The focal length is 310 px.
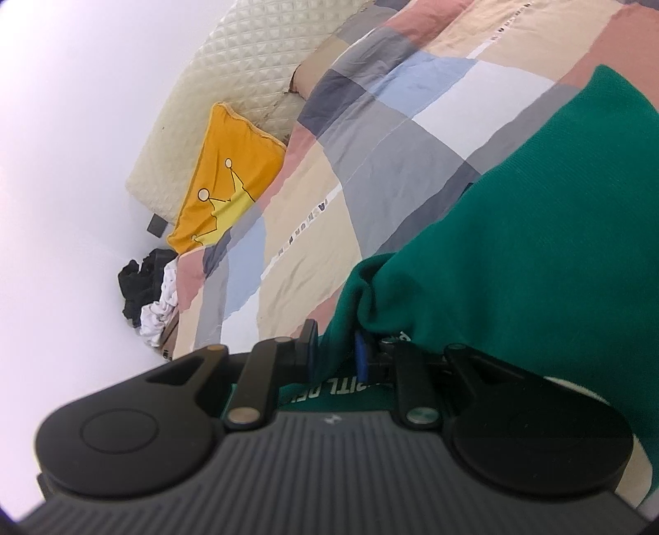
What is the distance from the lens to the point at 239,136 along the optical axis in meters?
0.913

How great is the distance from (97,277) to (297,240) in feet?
4.420

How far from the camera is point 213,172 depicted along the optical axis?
0.972m

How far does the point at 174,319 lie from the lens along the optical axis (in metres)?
1.176

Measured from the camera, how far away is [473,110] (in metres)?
0.330

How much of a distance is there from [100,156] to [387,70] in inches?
50.61

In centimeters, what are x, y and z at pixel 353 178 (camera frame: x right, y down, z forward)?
(3.0, -12.4, 47.9)

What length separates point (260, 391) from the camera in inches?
2.60

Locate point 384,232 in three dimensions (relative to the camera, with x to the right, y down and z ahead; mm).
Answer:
(56, -27, 346)

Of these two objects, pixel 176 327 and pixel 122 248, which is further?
pixel 122 248

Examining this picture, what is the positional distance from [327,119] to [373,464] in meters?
0.727

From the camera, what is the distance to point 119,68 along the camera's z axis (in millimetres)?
821

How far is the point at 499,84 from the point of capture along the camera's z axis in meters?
0.314

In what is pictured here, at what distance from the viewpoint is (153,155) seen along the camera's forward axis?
3.423ft

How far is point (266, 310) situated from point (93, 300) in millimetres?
1246

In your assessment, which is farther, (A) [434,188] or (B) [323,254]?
(B) [323,254]

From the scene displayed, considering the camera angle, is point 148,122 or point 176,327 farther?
point 176,327

